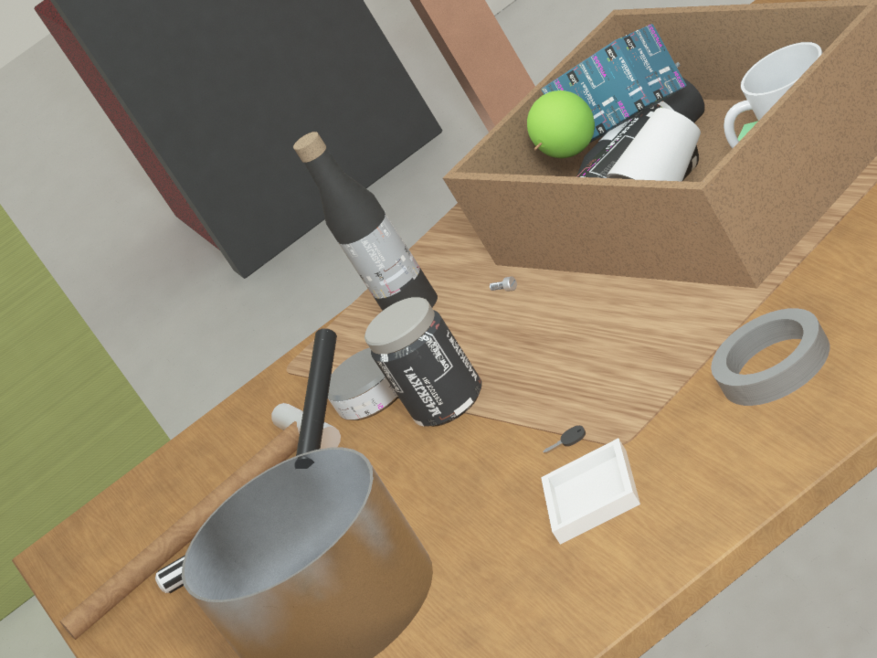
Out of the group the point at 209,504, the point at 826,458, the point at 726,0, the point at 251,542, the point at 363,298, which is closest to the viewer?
the point at 826,458

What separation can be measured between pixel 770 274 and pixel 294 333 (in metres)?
2.246

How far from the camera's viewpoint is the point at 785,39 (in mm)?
2532

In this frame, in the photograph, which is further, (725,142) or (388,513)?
(725,142)

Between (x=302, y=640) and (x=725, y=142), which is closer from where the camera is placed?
(x=302, y=640)

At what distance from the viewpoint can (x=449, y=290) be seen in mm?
2656

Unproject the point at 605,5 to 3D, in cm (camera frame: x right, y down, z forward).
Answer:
(34.0, -66.0, 498.9)

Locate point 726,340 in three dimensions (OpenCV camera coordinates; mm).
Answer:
(263, 10, 2238)

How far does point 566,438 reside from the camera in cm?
228.2

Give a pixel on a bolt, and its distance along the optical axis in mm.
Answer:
[504,284], 2573 mm

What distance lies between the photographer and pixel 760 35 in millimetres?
2555

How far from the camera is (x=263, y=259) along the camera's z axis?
481.5 centimetres

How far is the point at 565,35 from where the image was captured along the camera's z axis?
16.301 ft

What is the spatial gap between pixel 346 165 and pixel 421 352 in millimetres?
2479

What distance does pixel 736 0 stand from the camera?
467.9 centimetres

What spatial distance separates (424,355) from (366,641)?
0.341m

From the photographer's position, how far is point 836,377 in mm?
2143

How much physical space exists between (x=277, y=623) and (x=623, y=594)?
0.310 metres

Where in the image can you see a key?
(568, 438)
